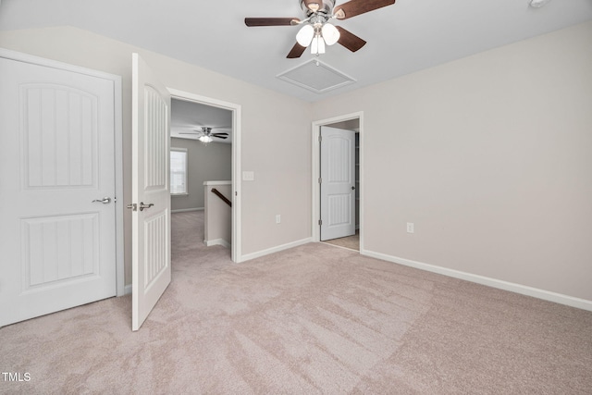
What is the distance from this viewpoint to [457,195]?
2637mm

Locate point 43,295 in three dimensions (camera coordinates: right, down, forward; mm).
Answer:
(-1956, 758, 1854)

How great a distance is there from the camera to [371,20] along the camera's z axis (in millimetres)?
1938

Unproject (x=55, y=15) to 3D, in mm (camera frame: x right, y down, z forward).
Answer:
(-1803, -1363, 1794)

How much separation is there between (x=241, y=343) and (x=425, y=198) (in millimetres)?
2498

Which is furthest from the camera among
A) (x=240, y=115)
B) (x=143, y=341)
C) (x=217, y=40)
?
(x=240, y=115)

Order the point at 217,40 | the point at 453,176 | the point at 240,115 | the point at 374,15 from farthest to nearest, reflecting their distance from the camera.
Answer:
the point at 240,115
the point at 453,176
the point at 217,40
the point at 374,15

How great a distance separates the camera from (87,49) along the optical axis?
2041 mm

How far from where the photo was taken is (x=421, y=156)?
290cm

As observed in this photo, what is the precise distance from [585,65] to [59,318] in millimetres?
4642

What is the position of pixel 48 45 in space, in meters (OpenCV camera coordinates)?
(-1.94, -1.19, 1.88)

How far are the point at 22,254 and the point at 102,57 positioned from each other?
1.72 metres

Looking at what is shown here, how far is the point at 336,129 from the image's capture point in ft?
14.1

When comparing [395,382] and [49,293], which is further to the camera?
[49,293]

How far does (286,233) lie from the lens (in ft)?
12.4

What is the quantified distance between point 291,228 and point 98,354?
2696 millimetres

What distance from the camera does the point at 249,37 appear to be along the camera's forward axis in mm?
2164

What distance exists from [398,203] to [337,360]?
2.20 m

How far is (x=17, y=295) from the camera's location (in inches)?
69.2

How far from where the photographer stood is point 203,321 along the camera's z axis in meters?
1.81

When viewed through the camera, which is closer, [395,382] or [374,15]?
[395,382]

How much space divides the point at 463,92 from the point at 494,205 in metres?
1.24

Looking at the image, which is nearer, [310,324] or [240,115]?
[310,324]
